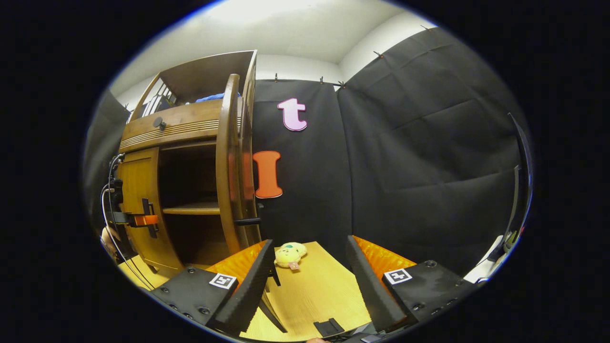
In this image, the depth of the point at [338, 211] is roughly 103 cm.
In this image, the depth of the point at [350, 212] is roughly 103 cm.
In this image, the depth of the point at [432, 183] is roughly 53 cm.
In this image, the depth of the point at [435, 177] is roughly 52 cm.
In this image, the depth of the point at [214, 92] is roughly 71 cm.
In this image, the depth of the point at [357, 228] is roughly 96 cm.
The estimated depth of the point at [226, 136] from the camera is 14 cm.
